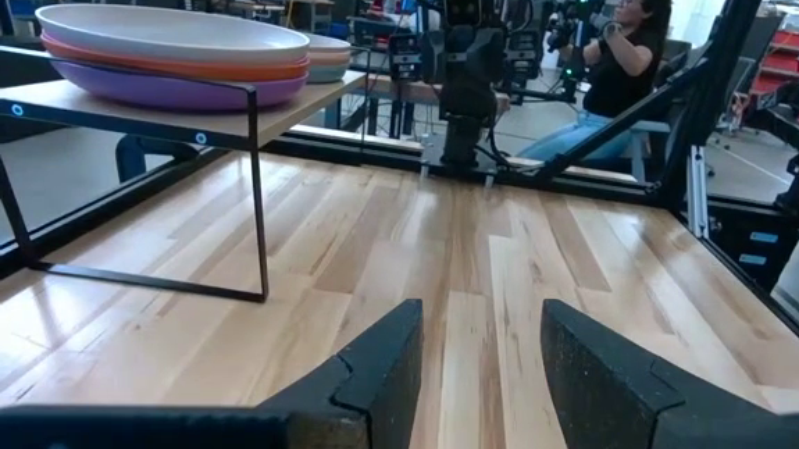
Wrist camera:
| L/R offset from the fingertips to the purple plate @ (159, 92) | left 215 millimetres |
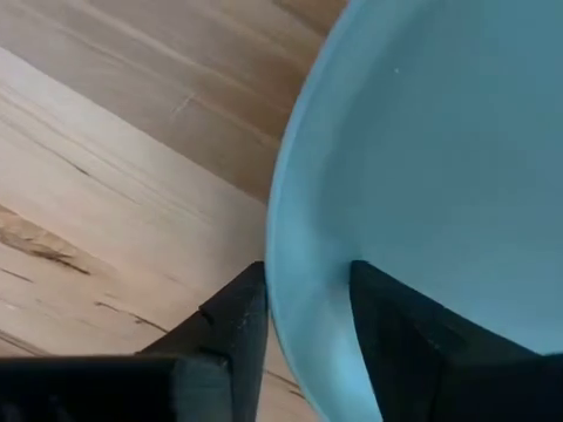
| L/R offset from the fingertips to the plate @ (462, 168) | right 36 millimetres |
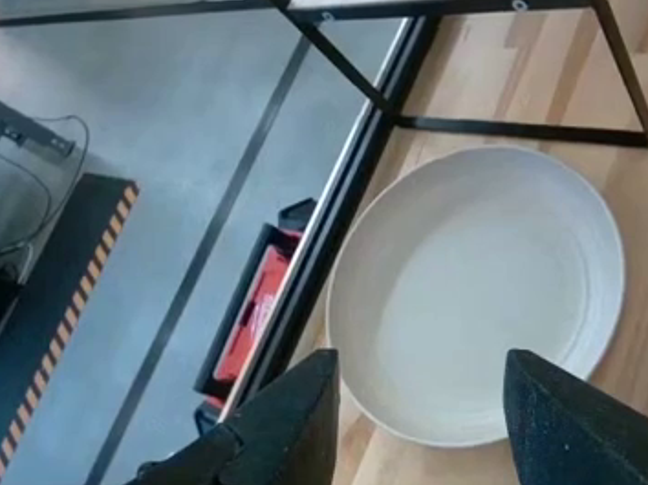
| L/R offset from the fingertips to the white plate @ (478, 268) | right 59 millimetres |
